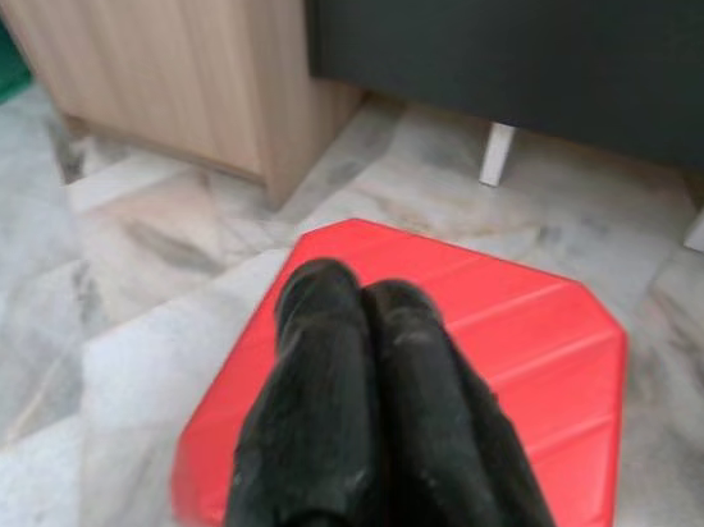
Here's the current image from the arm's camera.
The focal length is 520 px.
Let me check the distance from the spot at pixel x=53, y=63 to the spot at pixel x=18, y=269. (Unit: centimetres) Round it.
approx. 43 centimetres
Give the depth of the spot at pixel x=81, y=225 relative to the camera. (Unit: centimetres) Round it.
approx. 106 centimetres
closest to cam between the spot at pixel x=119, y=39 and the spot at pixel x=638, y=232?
the spot at pixel x=119, y=39
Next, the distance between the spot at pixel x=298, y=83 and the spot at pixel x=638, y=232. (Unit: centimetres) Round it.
approx. 72 centimetres
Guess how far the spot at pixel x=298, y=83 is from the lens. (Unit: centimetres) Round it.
approx. 97 centimetres
